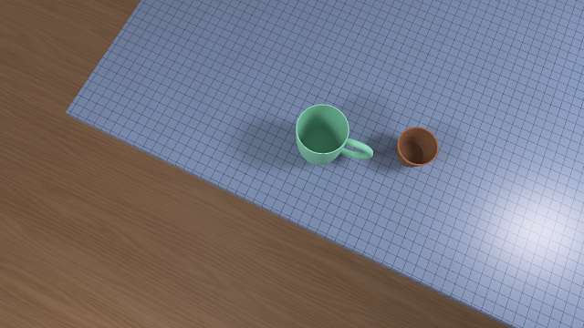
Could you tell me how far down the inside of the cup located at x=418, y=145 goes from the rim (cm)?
4
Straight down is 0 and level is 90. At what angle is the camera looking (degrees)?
16
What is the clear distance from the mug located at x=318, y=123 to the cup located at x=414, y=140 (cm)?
4
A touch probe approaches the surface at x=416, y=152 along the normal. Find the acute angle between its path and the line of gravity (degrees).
1
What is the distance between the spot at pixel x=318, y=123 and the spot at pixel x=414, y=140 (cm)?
15
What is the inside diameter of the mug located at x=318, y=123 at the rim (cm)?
7
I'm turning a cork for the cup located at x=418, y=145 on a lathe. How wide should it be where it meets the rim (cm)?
5
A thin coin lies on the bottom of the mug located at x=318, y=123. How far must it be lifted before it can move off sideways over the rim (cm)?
8
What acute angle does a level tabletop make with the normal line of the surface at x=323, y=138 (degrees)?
90
